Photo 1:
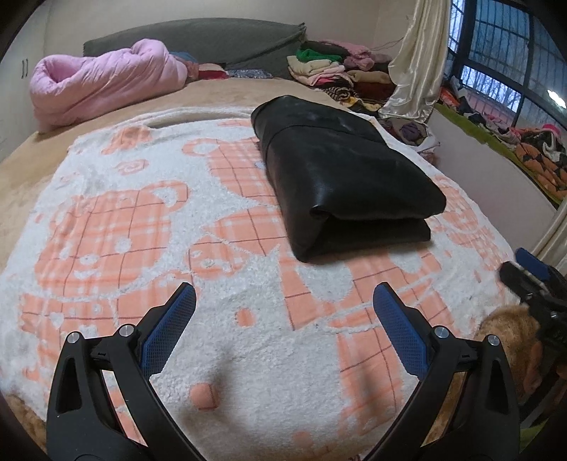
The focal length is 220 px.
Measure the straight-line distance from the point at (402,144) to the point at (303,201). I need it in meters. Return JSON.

{"estimate_m": 0.623}

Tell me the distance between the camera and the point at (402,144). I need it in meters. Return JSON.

{"estimate_m": 0.619}

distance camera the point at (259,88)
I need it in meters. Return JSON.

{"estimate_m": 1.063}

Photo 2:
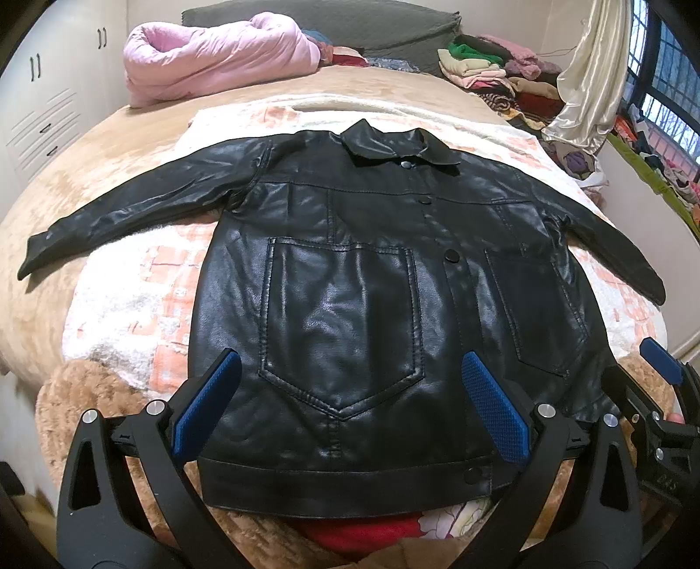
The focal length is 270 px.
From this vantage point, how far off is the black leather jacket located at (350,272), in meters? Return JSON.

{"estimate_m": 0.232}

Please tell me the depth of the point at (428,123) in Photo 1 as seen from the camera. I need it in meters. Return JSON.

{"estimate_m": 1.484}

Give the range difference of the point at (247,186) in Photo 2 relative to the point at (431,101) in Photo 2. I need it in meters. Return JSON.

{"estimate_m": -0.532}

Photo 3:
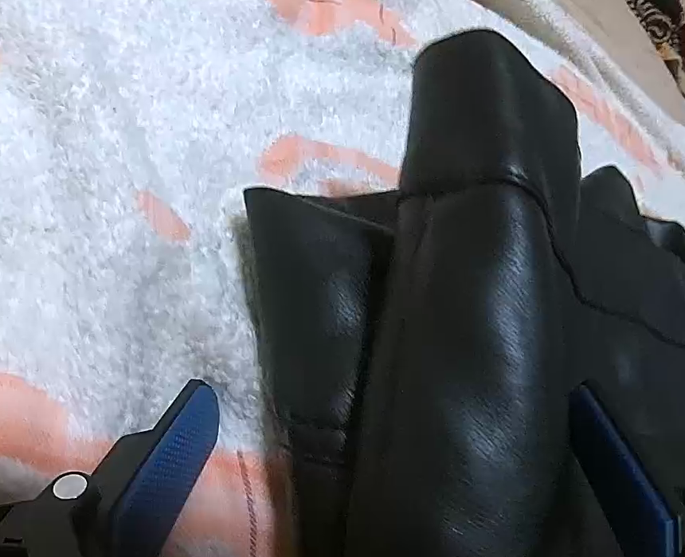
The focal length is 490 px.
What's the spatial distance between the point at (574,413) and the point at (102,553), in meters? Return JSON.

{"estimate_m": 0.095}

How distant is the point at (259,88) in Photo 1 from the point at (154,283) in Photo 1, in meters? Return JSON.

{"estimate_m": 1.222}

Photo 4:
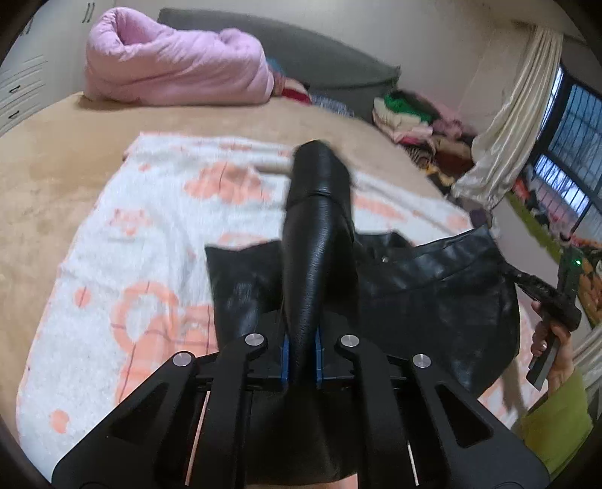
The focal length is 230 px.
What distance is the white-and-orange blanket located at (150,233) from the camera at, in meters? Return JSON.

{"estimate_m": 0.235}

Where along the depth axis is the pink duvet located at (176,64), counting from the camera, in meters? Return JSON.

{"estimate_m": 0.509}

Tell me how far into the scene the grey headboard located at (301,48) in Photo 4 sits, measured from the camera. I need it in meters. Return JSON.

{"estimate_m": 1.382}

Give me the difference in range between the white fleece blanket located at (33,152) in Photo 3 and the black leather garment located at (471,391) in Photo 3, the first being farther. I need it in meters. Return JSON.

{"estimate_m": 0.027}

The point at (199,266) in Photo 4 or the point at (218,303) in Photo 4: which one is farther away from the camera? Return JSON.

{"estimate": "point at (199,266) in Photo 4"}

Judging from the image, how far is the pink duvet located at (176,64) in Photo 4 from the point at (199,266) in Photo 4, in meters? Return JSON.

{"estimate_m": 0.725}

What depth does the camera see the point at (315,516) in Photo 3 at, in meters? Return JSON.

{"estimate_m": 0.094}

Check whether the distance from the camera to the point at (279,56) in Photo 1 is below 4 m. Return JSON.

{"estimate": true}

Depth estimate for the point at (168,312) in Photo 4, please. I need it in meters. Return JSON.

{"estimate_m": 0.181}

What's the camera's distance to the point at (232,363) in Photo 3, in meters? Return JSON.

{"estimate_m": 0.116}

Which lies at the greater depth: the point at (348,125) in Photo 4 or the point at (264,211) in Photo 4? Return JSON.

{"estimate": "point at (348,125) in Photo 4"}

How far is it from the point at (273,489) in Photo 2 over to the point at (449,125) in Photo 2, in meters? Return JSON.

{"estimate_m": 0.795}

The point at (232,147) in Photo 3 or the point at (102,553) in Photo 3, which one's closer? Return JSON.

{"estimate": "point at (102,553) in Photo 3"}

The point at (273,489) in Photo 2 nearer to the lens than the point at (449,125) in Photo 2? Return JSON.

{"estimate": true}

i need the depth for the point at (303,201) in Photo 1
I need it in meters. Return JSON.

{"estimate_m": 0.193}

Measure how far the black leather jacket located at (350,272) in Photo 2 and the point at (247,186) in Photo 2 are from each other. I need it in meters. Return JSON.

{"estimate_m": 0.169}

